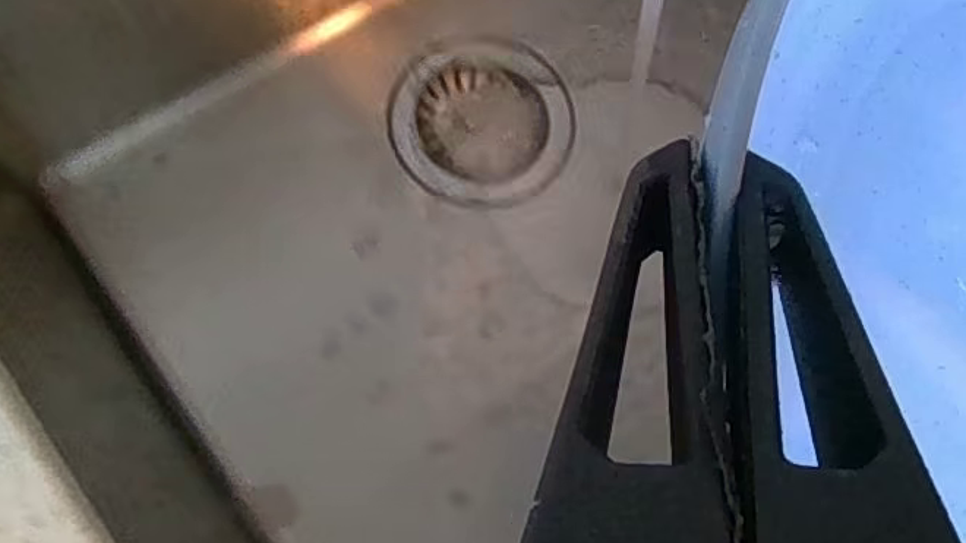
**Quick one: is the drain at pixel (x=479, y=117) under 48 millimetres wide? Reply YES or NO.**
NO

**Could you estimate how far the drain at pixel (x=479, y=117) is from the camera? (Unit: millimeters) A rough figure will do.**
Somewhere near 609 millimetres.

